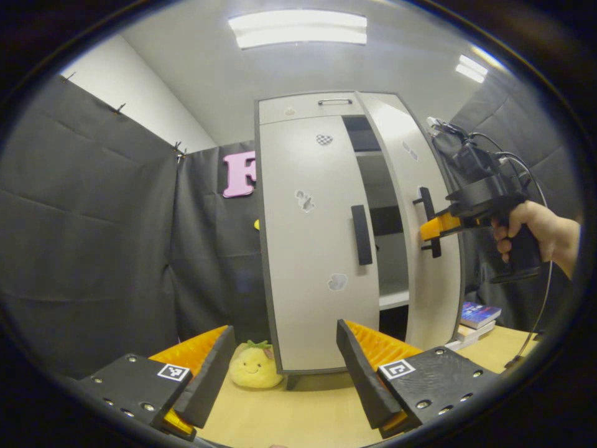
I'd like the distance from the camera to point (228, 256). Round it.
115 cm
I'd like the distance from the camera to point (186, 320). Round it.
100 cm
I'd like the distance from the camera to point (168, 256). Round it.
105 cm
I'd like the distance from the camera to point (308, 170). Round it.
57 cm
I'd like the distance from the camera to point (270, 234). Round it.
53 cm
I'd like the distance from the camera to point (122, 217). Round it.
72 cm
